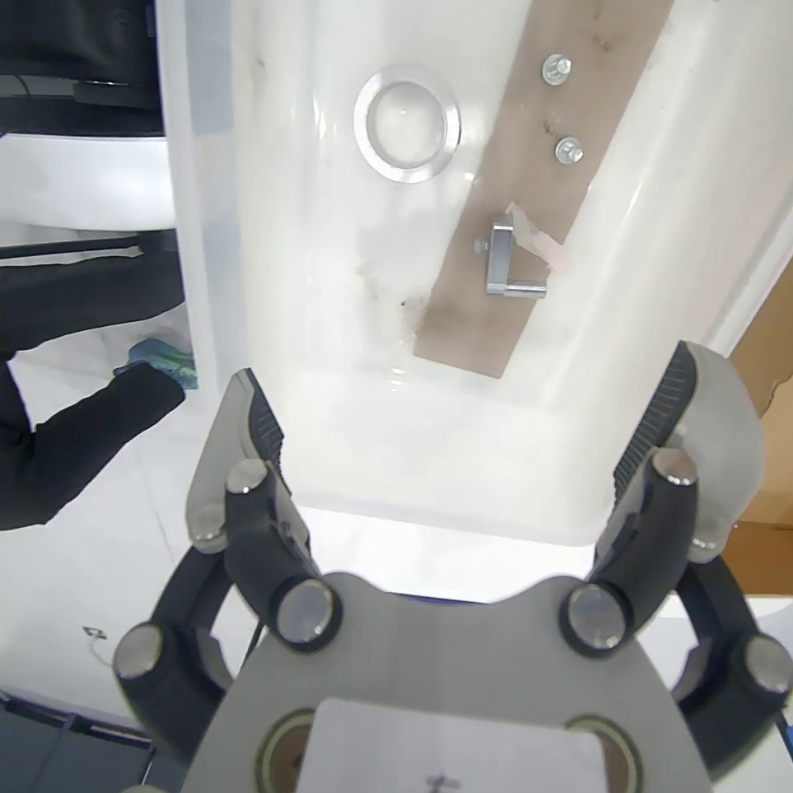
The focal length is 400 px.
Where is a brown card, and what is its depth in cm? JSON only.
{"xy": [473, 316], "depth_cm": 24.4}
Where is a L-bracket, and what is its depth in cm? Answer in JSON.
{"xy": [504, 268], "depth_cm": 20.8}
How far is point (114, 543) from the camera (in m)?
1.542
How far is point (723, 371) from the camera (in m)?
0.092
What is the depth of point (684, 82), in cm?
18.2
